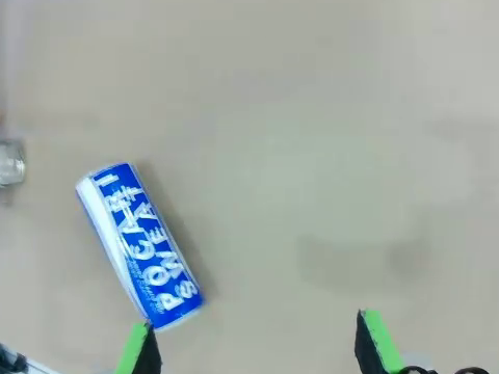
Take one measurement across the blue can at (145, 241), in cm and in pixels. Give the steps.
Real size ≈ 5.1 cm
Edge pixels: (111, 260), (168, 229)
Size in the image = √((168 − 111)² + (260 − 229)²) = 65 px
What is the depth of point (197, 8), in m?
0.28
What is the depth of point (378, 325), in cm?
12.3
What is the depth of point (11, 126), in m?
0.35
